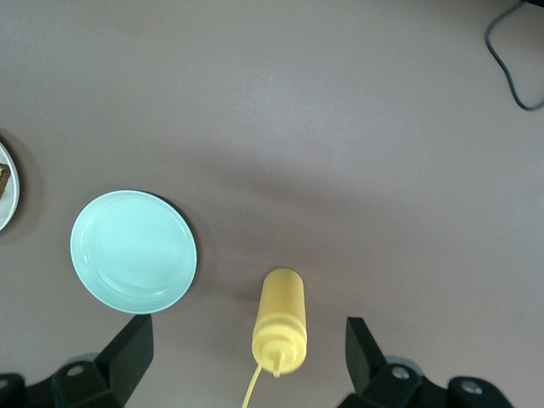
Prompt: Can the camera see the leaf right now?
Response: no

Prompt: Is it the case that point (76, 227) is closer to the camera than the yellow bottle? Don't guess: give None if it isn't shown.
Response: no

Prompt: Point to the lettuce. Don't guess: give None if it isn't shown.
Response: None

